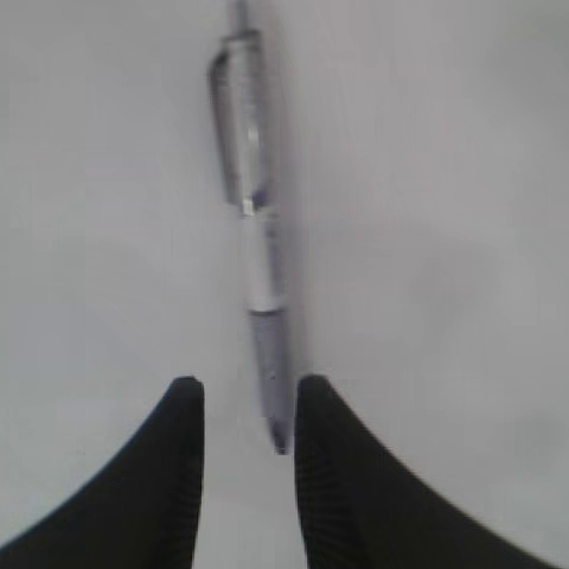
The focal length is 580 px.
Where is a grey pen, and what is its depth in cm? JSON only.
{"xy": [238, 71], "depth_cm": 16.8}
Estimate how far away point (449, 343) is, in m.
0.191
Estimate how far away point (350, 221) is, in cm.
18.1
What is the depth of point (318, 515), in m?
0.094
